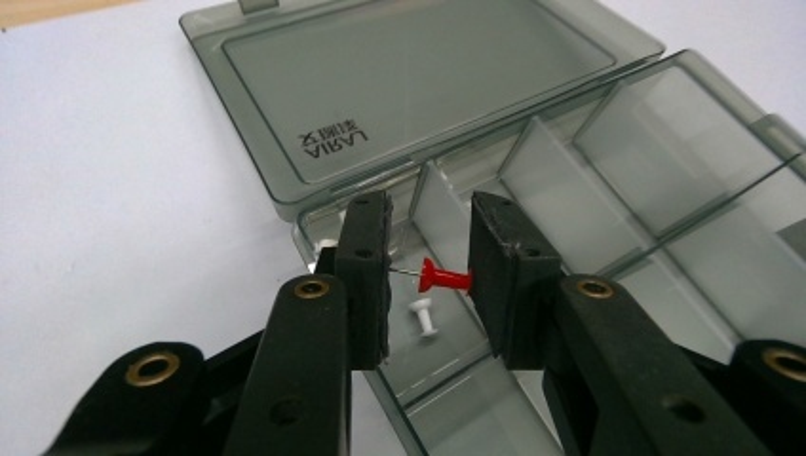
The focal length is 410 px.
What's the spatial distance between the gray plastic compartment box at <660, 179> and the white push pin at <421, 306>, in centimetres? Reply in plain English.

Around 11.6 cm.

